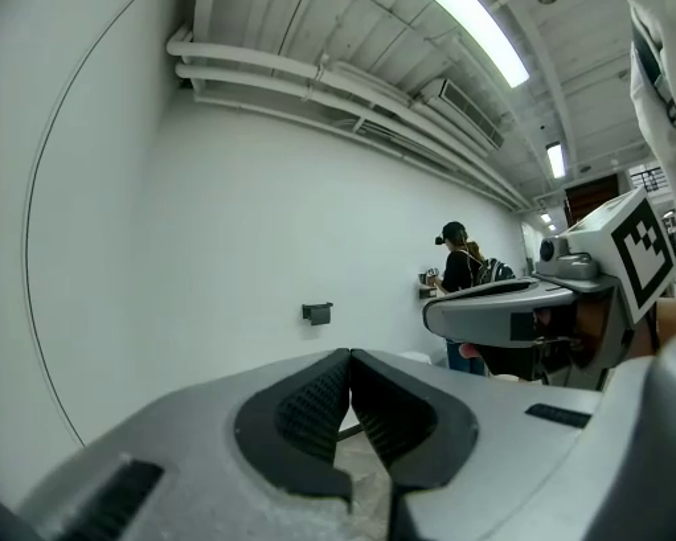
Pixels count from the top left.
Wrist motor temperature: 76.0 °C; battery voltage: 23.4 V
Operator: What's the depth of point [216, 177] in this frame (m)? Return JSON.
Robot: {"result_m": 1.10}
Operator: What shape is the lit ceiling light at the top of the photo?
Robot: A long rectangle
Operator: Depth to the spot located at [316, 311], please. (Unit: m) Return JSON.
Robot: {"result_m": 1.23}
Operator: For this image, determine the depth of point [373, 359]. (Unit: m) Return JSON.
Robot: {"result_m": 0.10}
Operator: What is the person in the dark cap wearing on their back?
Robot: A backpack
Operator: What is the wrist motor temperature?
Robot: The wrist motor temperature is 76.0 °C.
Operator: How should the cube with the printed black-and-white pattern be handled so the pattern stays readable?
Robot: Avoid covering or scratching the pattern
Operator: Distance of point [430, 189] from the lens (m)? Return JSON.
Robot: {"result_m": 2.09}
